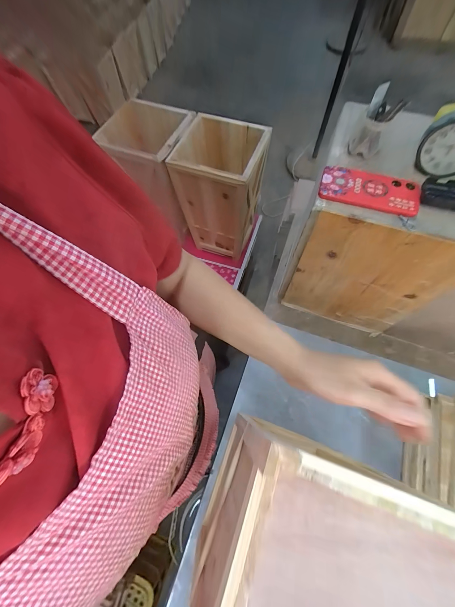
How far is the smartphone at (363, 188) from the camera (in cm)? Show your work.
Edges: (320, 180), (420, 202)
Actual size across the line of sight ≈ 18.1 cm
Size in the image = √((420 − 320)² + (202 − 180)²) = 102 px
Focal length ≈ 250 px
Distance from the camera = focal length × actual size ÷ size in the image = 250 × 18.1 ÷ 102 = 44.4 cm
